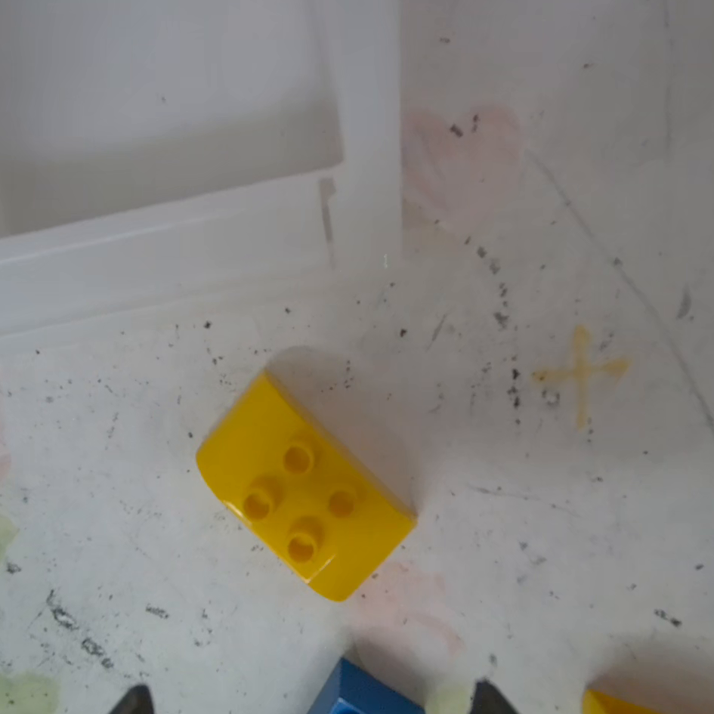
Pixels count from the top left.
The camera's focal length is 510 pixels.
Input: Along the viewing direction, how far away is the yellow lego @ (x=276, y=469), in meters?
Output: It's 0.138 m away.
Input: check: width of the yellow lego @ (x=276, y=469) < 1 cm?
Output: No.
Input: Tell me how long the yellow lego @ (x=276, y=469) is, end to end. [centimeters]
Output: Around 5.8 cm long.
